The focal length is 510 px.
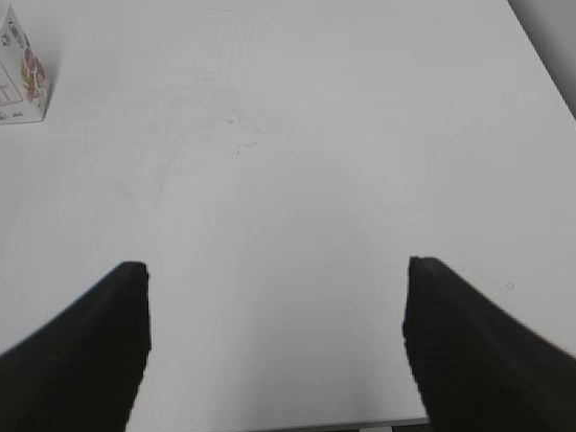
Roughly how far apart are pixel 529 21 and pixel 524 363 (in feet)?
2.010

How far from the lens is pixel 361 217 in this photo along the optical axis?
41.0cm

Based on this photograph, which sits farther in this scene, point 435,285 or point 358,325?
point 358,325

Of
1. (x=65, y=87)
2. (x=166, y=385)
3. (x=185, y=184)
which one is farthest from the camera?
(x=65, y=87)

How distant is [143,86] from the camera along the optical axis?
19.40 inches

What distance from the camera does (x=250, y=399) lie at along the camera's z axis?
1.090 feet

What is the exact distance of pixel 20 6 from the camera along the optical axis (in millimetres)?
559

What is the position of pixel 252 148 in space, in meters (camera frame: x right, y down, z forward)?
(-0.031, -0.060, 0.449)

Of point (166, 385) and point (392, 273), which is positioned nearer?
point (166, 385)

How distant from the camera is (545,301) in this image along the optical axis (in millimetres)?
372

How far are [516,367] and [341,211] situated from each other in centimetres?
33.6

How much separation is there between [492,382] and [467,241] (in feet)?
1.099

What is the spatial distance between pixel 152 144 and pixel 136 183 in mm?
44

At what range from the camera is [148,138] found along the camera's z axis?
45.5cm

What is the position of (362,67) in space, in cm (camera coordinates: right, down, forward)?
(7.4, -14.9, 50.9)

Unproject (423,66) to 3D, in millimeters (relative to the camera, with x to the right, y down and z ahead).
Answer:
(136, -150, 511)

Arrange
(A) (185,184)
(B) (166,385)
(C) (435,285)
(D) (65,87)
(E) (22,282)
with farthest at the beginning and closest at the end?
(D) (65,87), (A) (185,184), (E) (22,282), (B) (166,385), (C) (435,285)

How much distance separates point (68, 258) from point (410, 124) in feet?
1.014

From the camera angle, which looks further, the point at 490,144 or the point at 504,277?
the point at 490,144

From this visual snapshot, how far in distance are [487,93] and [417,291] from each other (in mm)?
431

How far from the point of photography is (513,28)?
1.788 feet

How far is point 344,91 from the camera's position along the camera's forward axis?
49.0 centimetres

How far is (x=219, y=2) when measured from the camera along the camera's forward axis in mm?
568
